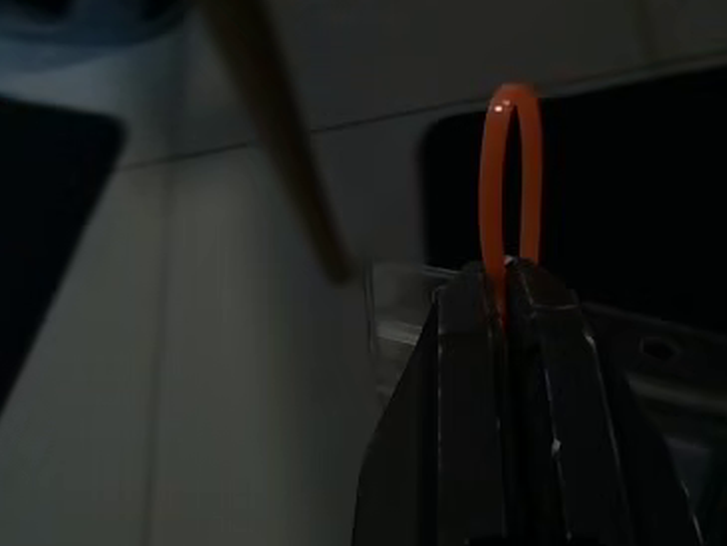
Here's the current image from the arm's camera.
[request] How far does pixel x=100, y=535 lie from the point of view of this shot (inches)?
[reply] The distance from the camera to pixel x=100, y=535 is 33.9 inches.
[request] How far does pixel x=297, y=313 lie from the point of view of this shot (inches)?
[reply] The distance from the camera to pixel x=297, y=313 is 33.7 inches.
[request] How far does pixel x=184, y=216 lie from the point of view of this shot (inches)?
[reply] The distance from the camera to pixel x=184, y=216 is 36.6 inches.
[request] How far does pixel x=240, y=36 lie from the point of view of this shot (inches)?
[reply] The distance from the camera to pixel x=240, y=36 is 21.7 inches.
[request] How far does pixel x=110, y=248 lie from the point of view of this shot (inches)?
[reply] The distance from the camera to pixel x=110, y=248 is 37.5 inches.
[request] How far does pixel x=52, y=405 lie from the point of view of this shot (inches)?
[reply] The distance from the camera to pixel x=52, y=405 is 36.2 inches.
